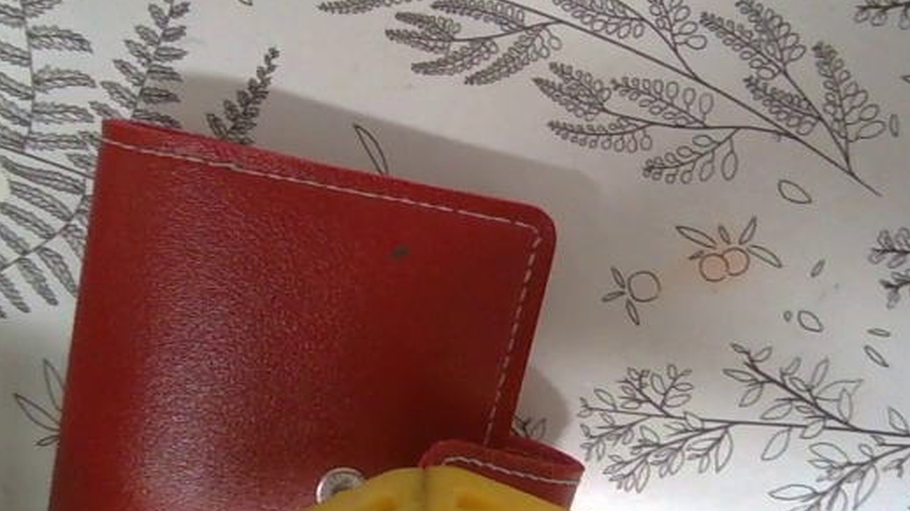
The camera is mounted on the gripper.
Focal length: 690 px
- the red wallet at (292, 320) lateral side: left
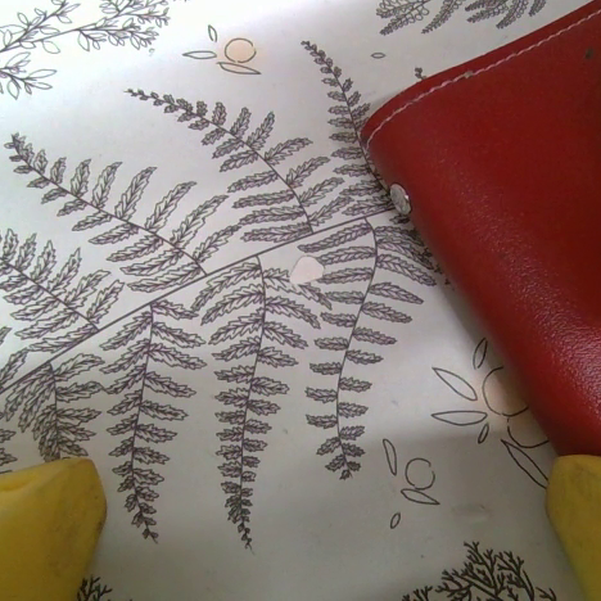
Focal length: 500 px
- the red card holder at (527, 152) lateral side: right
